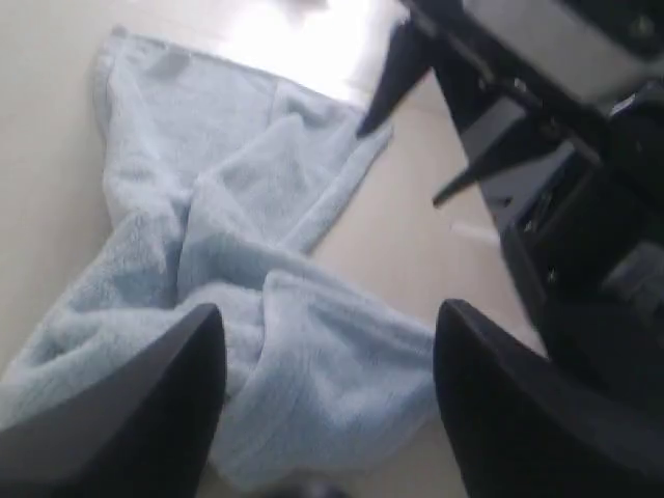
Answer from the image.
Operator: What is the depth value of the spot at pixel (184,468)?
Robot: 90 millimeters
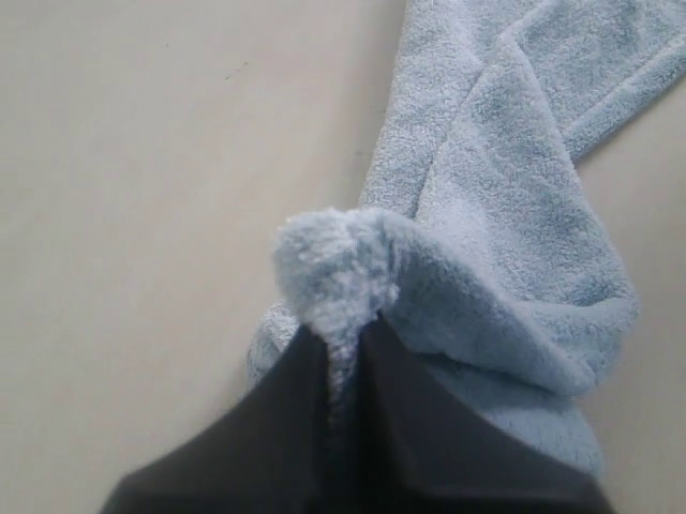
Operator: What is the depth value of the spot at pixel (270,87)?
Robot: 395 millimeters
